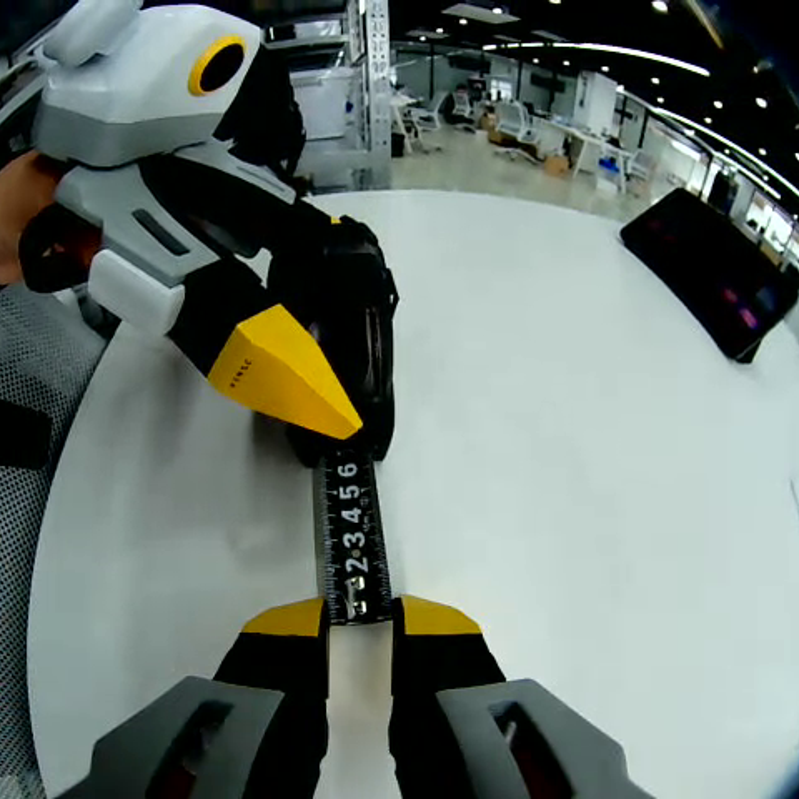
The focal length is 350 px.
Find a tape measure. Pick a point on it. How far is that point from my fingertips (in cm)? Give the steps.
Where the fingertips would meet: pixel (372, 585), depth ≈ 12.5 cm
Tape measure: pixel (355, 581), depth ≈ 11.0 cm
Forward = object depth − fingertip depth = 11.0 − 12.5 = -1.5 cm
Right of the fingertips ≈ -0.6 cm
Down from the fingertips ≈ -0.9 cm
Straight-line distance = √(forward² + right² + down²) = √((-1.5)² + (-0.6)² + (-0.9)²) = 1.8 cm
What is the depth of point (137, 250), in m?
0.078
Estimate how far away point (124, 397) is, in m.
0.200
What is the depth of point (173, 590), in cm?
13.1
